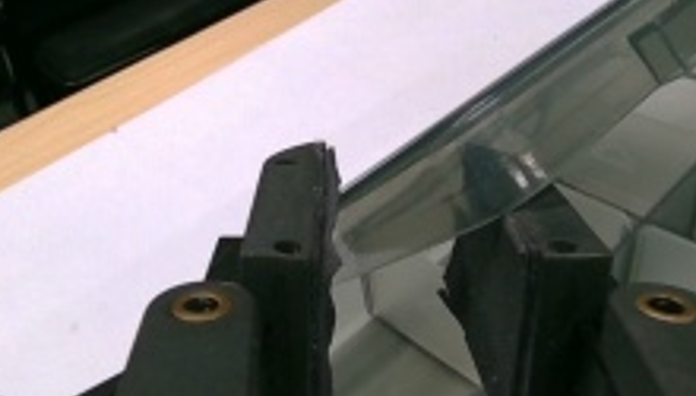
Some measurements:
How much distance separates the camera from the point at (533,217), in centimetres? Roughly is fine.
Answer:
Its depth is about 8 cm.
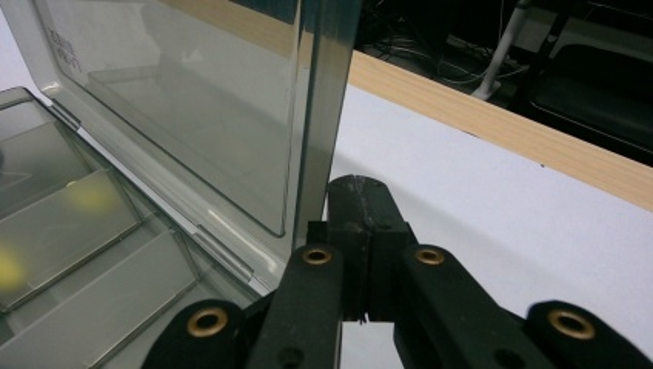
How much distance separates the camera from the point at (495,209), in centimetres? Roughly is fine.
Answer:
Its depth is about 20 cm.
